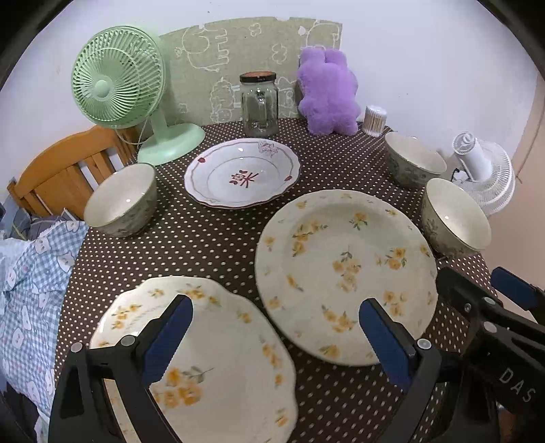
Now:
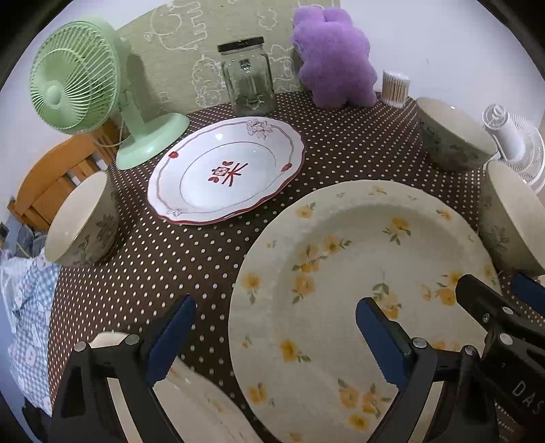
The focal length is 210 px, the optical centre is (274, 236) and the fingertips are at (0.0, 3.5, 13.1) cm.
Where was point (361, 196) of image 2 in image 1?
[336, 198]
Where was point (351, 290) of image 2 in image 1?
[328, 254]
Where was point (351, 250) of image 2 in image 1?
[328, 231]
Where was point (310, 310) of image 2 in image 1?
[303, 261]
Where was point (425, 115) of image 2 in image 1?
[388, 146]
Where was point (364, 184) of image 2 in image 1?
[338, 191]
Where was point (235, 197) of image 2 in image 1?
[251, 195]
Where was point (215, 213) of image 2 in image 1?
[241, 202]
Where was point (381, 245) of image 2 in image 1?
[347, 229]
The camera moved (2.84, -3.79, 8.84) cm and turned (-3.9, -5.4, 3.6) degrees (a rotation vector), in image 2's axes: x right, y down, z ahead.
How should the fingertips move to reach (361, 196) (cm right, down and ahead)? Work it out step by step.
In image 1: (336, 198)
Lens distortion: small
Corrected for the turn = (336, 198) rotated by (3.9, 5.4, -3.6) degrees = (356, 177)
Disparity in y = 177 − 196 = -19 px
Pixels from centre = 177 − 236 = -59 px
Depth = (focal length × move down − pixels from centre × move ahead) ÷ disparity = (210 × (-3.79) − (-59) × 8.84) ÷ (-19) = (-795.9 − (-521.56)) ÷ (-19) = -274.34 ÷ (-19) = 14.4 cm
Right of the camera ≈ 6.4 cm
Down from the camera ≈ -3.0 cm
Offset = (right, down, depth) − fingertips = (6.4, -3.0, 14.4) − (0.0, 3.5, 13.1) = (6.4, -6.5, 1.3) cm
Would the fingertips close on that exact spot? no
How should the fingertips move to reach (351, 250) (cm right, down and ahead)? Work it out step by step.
In image 1: (328, 231)
Lens distortion: small
Corrected for the turn = (328, 231) rotated by (3.9, 5.4, -3.6) degrees = (349, 212)
Disparity in y = 212 − 250 = -38 px
Pixels from centre = 212 − 236 = -24 px
Depth = (focal length × move down − pixels from centre × move ahead) ÷ disparity = (210 × (-3.79) − (-24) × 8.84) ÷ (-38) = (-795.9 − (-212.16)) ÷ (-38) = -583.74 ÷ (-38) = 15.4 cm
Right of the camera ≈ 5.9 cm
Down from the camera ≈ 1.0 cm
Offset = (right, down, depth) − fingertips = (5.9, 1.0, 15.4) − (0.0, 3.5, 13.1) = (5.9, -2.5, 2.3) cm
Would the fingertips close on that exact spot? no
